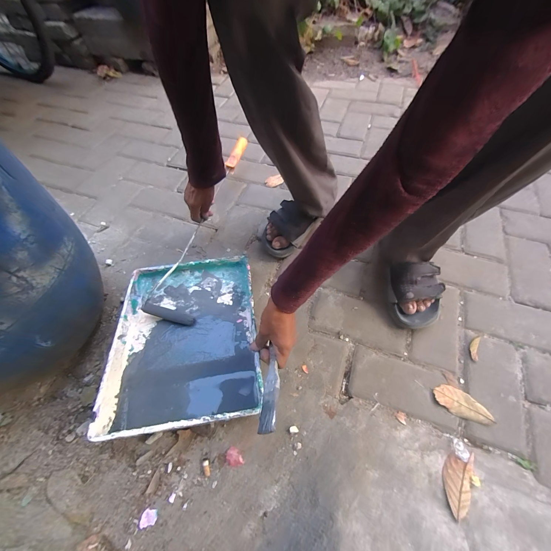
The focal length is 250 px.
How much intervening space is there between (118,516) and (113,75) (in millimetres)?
1844

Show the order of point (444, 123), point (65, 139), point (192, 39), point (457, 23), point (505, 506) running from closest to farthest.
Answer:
1. point (444, 123)
2. point (192, 39)
3. point (505, 506)
4. point (65, 139)
5. point (457, 23)

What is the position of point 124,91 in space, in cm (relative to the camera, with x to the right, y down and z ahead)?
(-75.1, -91.0, 124.0)

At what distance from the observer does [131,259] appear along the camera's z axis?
685mm

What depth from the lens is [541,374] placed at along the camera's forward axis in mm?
496

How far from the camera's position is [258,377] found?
43.4 centimetres

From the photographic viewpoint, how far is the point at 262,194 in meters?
0.80

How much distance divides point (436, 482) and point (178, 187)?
3.180 ft

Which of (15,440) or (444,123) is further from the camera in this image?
(15,440)

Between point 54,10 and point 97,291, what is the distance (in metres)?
1.72

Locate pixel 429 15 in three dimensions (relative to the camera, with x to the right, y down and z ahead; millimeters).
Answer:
(835, -1404, 1352)

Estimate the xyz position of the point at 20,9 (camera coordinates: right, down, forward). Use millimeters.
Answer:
(-1207, -1260, 1182)

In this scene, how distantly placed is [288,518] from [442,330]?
1.516ft

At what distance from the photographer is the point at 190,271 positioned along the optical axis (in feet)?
2.07

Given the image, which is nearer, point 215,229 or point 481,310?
point 481,310

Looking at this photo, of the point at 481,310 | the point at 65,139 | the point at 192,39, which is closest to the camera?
the point at 192,39

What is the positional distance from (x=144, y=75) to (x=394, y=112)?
1325 millimetres

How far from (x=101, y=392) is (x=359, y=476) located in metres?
0.45

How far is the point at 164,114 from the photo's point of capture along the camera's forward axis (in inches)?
44.00

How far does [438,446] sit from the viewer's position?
1.454ft

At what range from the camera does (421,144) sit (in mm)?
225

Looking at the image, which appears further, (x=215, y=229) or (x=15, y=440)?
(x=215, y=229)

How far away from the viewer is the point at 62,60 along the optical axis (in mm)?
1409
